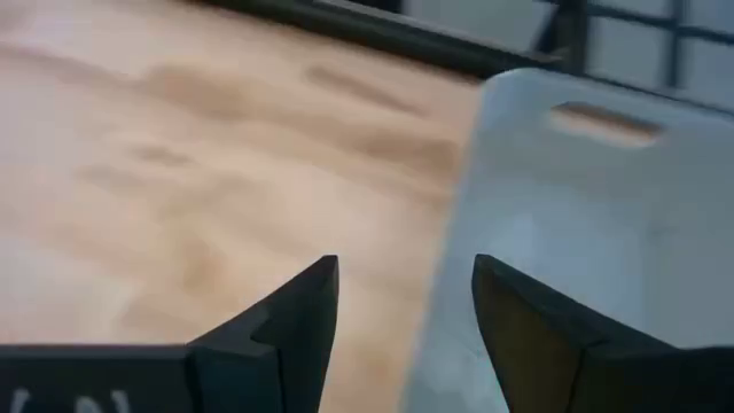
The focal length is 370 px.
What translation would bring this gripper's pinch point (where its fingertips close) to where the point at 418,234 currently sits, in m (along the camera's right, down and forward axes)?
(0.019, -0.002, 0.131)

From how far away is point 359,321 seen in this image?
0.218 m

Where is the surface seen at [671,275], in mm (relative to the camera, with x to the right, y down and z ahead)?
(172, 39, 213)

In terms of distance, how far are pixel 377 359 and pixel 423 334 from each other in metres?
0.030

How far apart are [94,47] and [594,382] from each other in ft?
1.280

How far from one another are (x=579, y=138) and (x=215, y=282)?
26.2 cm

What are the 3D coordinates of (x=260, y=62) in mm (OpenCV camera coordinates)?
(-88, -116, 296)

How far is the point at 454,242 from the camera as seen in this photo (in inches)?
9.33

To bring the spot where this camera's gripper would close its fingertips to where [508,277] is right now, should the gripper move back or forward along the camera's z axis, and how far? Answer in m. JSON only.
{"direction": "back", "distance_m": 0.020}

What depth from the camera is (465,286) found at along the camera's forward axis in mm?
225

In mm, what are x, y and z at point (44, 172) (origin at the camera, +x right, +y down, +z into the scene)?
(-226, -25, 256)

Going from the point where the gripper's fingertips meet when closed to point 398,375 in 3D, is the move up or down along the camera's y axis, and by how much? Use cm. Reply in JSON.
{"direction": "down", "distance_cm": 7.4}

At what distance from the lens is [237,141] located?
26.7cm

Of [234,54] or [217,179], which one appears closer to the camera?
[217,179]

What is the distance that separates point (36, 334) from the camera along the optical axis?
21.4cm

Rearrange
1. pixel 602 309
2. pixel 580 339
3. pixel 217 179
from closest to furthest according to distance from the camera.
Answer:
pixel 580 339 → pixel 602 309 → pixel 217 179

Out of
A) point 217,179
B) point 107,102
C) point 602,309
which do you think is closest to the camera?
point 602,309

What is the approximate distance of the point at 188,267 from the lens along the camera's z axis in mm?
230

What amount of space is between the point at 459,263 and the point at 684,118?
14.5 cm

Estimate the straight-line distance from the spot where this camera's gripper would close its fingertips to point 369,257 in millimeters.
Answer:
126

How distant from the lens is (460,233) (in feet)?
0.785

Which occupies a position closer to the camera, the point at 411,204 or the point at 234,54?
the point at 411,204

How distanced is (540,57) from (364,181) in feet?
0.527

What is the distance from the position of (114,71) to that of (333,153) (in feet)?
0.627

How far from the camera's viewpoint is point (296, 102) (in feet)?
0.922

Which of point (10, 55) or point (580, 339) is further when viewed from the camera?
point (10, 55)

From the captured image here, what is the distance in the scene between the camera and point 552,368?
6.7 cm
